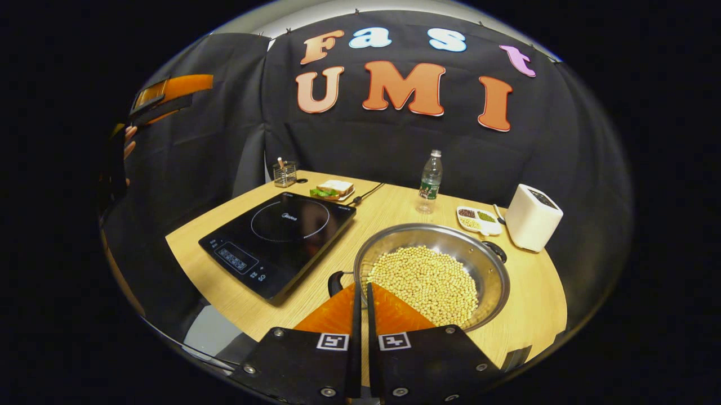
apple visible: no
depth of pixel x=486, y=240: 41.6 centimeters
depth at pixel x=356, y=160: 85.5 centimeters
